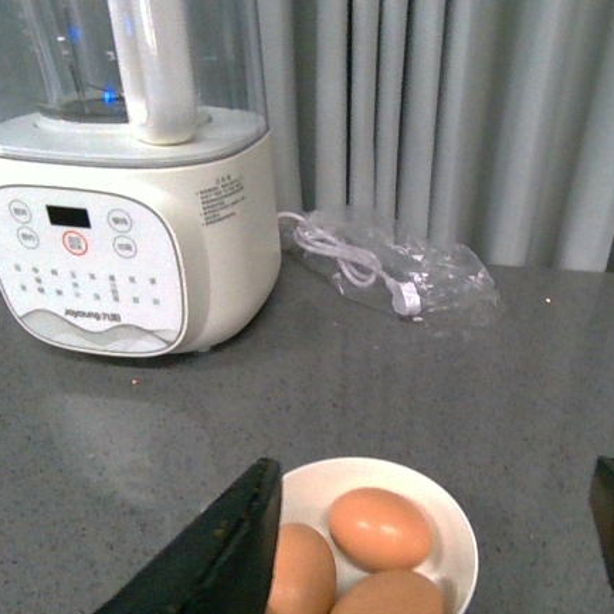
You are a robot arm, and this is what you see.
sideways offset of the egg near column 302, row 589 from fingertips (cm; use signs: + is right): -4.4
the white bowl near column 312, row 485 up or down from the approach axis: down
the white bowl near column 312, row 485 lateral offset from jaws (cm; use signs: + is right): -4.6
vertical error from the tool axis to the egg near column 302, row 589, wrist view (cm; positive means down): +15.1
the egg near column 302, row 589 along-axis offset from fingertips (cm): 8.9
